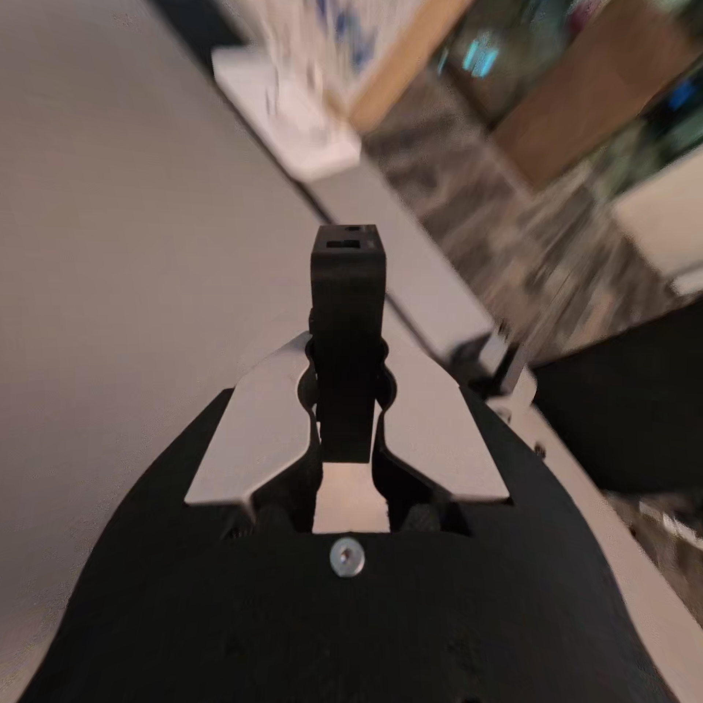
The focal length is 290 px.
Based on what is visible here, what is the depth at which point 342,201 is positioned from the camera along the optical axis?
1.606 feet

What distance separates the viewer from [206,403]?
12.69 inches

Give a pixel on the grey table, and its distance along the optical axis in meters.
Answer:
(114, 228), 0.332 meters

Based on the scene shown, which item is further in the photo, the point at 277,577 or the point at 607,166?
the point at 607,166

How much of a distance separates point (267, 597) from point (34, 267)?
40.5 centimetres

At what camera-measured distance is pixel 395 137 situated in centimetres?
180.1

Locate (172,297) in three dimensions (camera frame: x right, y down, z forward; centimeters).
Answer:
(-20.5, -6.2, 33.8)

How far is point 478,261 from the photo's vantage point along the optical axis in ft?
5.86

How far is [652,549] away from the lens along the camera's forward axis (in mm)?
1712

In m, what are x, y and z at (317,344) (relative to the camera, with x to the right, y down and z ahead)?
(-0.012, -0.003, 0.108)

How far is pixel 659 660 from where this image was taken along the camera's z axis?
0.55 metres

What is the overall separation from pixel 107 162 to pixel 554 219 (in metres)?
2.91

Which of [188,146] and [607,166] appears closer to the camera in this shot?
[188,146]

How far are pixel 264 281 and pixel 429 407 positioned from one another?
0.35 m

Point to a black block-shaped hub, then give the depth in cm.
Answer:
(348, 296), 9.8 cm

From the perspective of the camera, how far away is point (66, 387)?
0.28 metres

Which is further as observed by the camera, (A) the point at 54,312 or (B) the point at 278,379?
(A) the point at 54,312

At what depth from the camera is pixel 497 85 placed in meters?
2.28

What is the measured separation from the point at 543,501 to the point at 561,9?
760.1 cm
